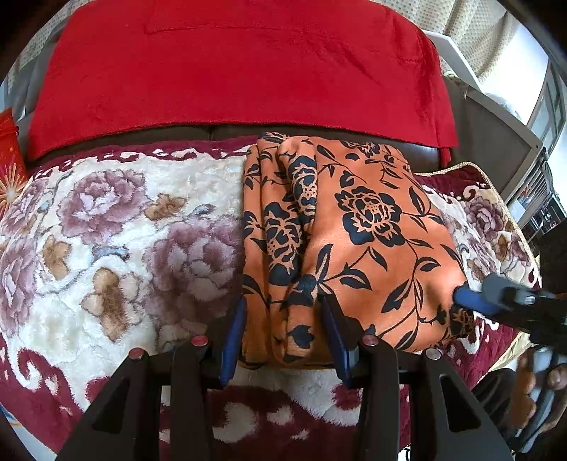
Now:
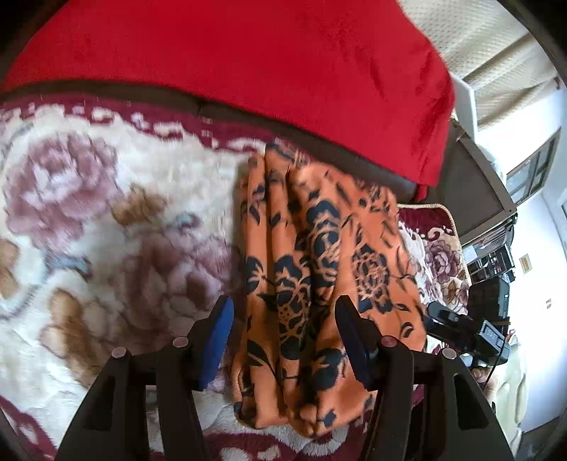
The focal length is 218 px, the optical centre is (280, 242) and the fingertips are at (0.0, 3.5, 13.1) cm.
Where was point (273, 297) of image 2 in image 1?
[265, 240]
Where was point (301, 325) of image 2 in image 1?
[287, 254]
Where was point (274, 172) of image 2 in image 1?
[263, 152]
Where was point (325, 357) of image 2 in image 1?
[299, 283]
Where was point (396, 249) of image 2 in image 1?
[406, 190]
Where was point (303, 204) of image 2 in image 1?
[286, 165]
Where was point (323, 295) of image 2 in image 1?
[307, 230]
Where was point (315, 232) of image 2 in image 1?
[294, 180]
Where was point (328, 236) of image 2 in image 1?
[305, 179]
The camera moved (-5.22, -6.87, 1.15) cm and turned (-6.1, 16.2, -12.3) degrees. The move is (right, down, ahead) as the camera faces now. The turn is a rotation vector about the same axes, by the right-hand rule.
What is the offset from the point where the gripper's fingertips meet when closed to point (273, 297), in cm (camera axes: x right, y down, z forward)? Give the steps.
Same point in image 1: (265, 240)
Lens distortion: small
Corrected for the turn = (265, 240) rotated by (6.1, -16.2, 12.3) degrees = (204, 206)
Disparity in y = 206 - 297 = -91 px
Pixels from centre = 206 - 242 = -36 px
Depth = (focal length * move down - pixels from centre * move ahead) / disparity = (218 * (-6.87) - (-36) * 1.15) / (-91) = (-1497.66 - (-41.4)) / (-91) = -1456.26 / (-91) = 16.0 cm
Right of the camera = (x - centre x) * depth / focal length = (273 - 280) * 16.0 / 218 = -0.5 cm
Down from the camera = (y - centre y) * depth / focal length = (297 - 242) * 16.0 / 218 = 4.0 cm
From the fingertips = (right, down, depth) - fingertips = (-0.5, 4.0, 16.0) - (0.0, 3.5, 13.1) = (-0.5, 0.5, 2.9) cm
Would closing now pinch that exact spot? no
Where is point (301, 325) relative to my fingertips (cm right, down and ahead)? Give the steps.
Same point in image 1: (287, 254)
Lens distortion: small
Corrected for the turn = (287, 254) rotated by (6.1, -16.2, 12.3) degrees = (224, 225)
Disparity in y = 225 - 325 = -100 px
Pixels from centre = 225 - 242 = -17 px
Depth = (focal length * move down - pixels from centre * move ahead) / disparity = (218 * (-6.87) - (-17) * 1.15) / (-100) = (-1497.66 - (-19.55)) / (-100) = -1478.11 / (-100) = 14.8 cm
Right of the camera ≈ 1.4 cm
Down from the camera ≈ 6.0 cm
From the fingertips = (right, down, depth) - fingertips = (1.4, 6.0, 14.8) - (0.0, 3.5, 13.1) = (1.4, 2.5, 1.7) cm
Would closing now pinch that exact spot? no
